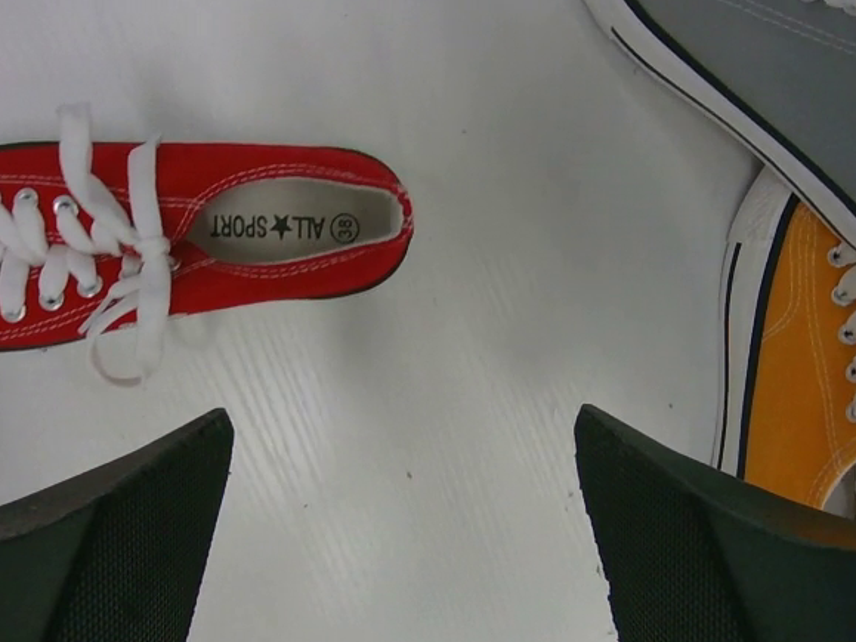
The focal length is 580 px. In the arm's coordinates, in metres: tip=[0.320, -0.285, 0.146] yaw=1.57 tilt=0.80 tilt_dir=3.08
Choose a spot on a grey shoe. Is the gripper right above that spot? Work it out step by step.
Grey shoe: at (772, 62)
Going straight down, the gripper lands at: (385, 364)
Offset right in the picture ≈ 0.146 m
Offset up in the picture ≈ 0.119 m
Picture right, in the arm's axes = (cos(yaw), sin(yaw)) = (cos(1.57), sin(1.57)) = (0.001, 1.000)
Picture up, in the arm's axes = (-sin(yaw), cos(yaw)) = (-1.000, 0.001)
Move = offset right × picture right + offset up × picture up = 0.146 × (0.001, 1.000) + 0.119 × (-1.000, 0.001) = (-0.119, 0.146) m
Goal = tip + move = (0.320, -0.285) + (-0.119, 0.146) = (0.201, -0.139) m
Length of the move = √((-0.119)² + 0.146²) = 0.188 m
Lined up (within 0.02 m)? 0.188 ≥ 0.02, so no
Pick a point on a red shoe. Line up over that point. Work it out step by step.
Red shoe: at (234, 225)
Going straight down, the gripper lands at: (385, 364)
Offset right in the picture ≈ -0.067 m
Offset up in the picture ≈ 0.064 m
Picture right, in the arm's axes = (cos(yaw), sin(yaw)) = (cos(1.57), sin(1.57)) = (0.001, 1.000)
Picture up, in the arm's axes = (-sin(yaw), cos(yaw)) = (-1.000, 0.001)
Move = offset right × picture right + offset up × picture up = -0.067 × (0.001, 1.000) + 0.064 × (-1.000, 0.001) = (-0.064, -0.067) m
Goal = tip + move = (0.320, -0.285) + (-0.064, -0.067) = (0.256, -0.352) m
Length of the move = √((-0.064)² + (-0.067)²) = 0.093 m
Lined up to begin with (within 0.02 m)? 0.093 ≥ 0.02, so no
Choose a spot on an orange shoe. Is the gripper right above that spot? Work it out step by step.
Orange shoe: at (791, 437)
Going straight down, the gripper lands at: (385, 364)
Offset right in the picture ≈ 0.176 m
Offset up in the picture ≈ -0.030 m
Picture right, in the arm's axes = (cos(yaw), sin(yaw)) = (cos(1.57), sin(1.57)) = (0.001, 1.000)
Picture up, in the arm's axes = (-sin(yaw), cos(yaw)) = (-1.000, 0.001)
Move = offset right × picture right + offset up × picture up = 0.176 × (0.001, 1.000) + (-0.030) × (-1.000, 0.001) = (0.030, 0.176) m
Goal = tip + move = (0.320, -0.285) + (0.030, 0.176) = (0.350, -0.109) m
Length of the move = √(0.030² + 0.176²) = 0.179 m
Lined up (within 0.02 m)? 0.179 ≥ 0.02, so no
